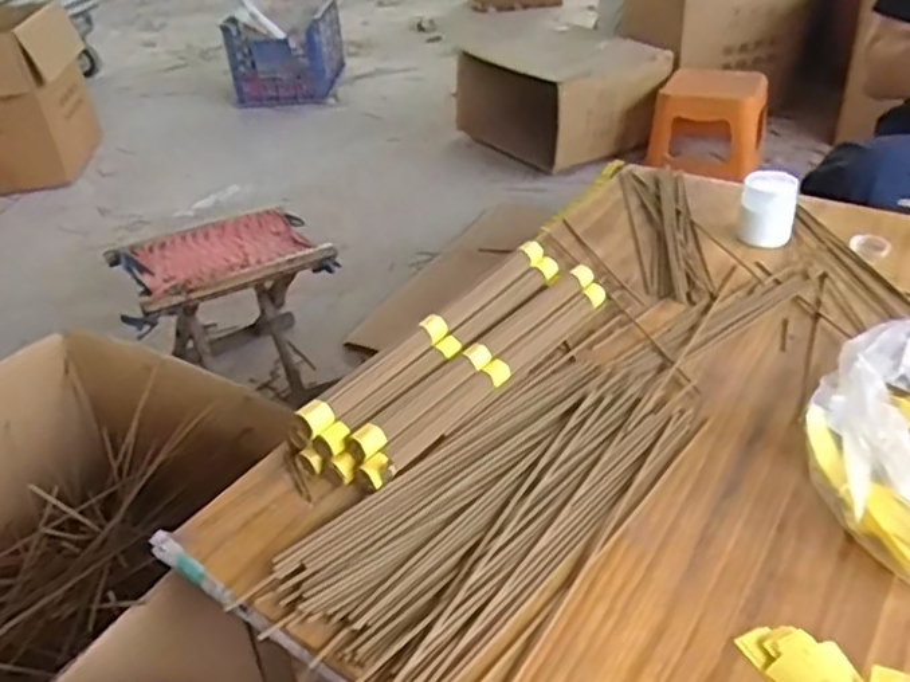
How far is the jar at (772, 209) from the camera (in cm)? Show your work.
Edges: (768, 169), (768, 248)
Real size: about 8.6 cm
Size in the image = 248 - 169 = 79 px
Focal length: about 800 px
Distance from the camera = focal length * real size / size in the image = 800 * 8.6 / 79 = 87.1 cm
